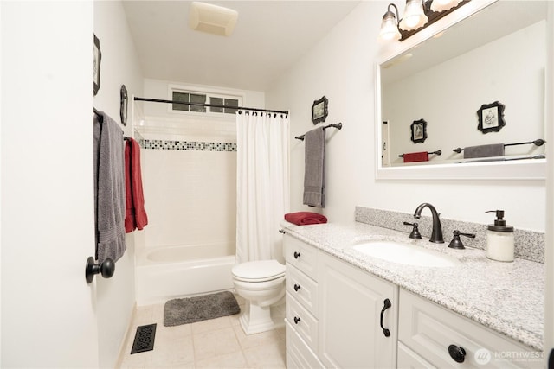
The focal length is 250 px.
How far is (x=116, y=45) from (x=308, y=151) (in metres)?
1.56

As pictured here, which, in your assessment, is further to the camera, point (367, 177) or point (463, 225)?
point (367, 177)

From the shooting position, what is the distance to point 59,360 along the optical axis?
1.67 feet

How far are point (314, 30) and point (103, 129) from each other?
1.75m

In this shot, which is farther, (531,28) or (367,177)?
(367,177)

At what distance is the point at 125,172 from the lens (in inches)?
67.6

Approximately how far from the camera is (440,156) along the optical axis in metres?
1.26

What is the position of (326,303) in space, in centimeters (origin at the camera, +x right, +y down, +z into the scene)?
(23, 54, 114)

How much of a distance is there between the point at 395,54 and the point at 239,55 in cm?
153

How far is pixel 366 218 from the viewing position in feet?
5.49

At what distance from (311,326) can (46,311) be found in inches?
43.7

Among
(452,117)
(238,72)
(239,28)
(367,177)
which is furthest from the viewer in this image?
(238,72)

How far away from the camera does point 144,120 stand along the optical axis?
9.68ft

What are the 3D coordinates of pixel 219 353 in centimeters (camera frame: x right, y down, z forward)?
(-39, 116, 172)

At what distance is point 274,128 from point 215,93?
50.4 inches

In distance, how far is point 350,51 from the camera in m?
1.84

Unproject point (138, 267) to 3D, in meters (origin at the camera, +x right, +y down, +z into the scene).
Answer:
(-1.31, 0.78, 2.37)

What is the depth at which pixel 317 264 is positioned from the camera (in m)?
1.21

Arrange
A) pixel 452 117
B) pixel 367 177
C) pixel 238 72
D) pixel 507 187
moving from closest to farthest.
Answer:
1. pixel 507 187
2. pixel 452 117
3. pixel 367 177
4. pixel 238 72

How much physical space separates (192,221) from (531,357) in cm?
315

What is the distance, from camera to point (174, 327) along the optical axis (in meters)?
2.01

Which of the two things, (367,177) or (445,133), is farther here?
(367,177)

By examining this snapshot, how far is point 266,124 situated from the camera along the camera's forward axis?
2518 millimetres
